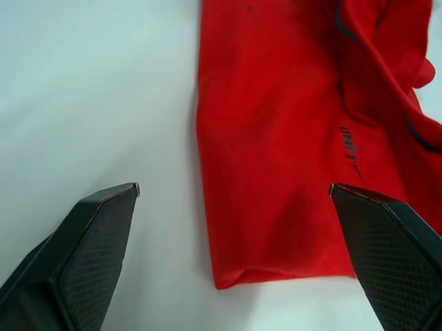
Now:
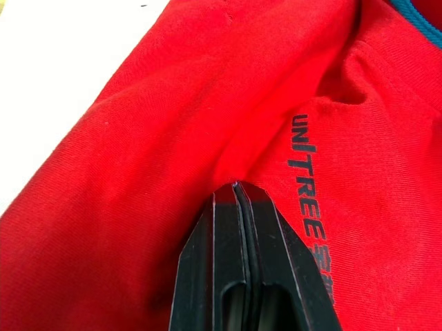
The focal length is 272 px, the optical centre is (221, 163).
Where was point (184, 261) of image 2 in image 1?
on the gripper
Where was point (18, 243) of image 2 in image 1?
out of view
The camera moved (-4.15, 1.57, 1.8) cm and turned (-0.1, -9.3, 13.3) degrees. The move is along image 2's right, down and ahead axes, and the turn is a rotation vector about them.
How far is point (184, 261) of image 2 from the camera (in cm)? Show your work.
In image 1: it moves with the camera, so can't triangulate
Depth by eye ≈ 6.3 cm
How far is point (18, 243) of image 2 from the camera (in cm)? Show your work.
In image 1: out of view, so can't triangulate
Depth by eye ≈ 6.1 cm
